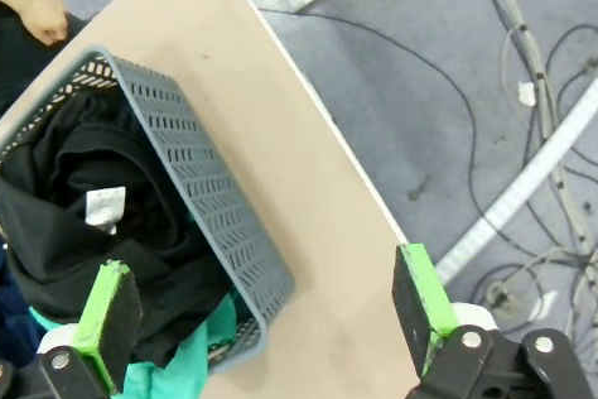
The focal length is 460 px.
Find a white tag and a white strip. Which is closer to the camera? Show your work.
White tag: at (105, 202), depth ≈ 36.5 cm
White strip: at (540, 167), depth ≈ 113.4 cm
Comparison: 36.5 < 113.4
Answer: white tag
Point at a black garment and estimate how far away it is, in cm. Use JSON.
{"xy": [91, 145], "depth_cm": 35.8}
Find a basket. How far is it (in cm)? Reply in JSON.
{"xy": [222, 214], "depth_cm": 39.6}
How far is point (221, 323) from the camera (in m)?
0.413
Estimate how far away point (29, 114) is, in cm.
41.4
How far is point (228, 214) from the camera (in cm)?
41.1
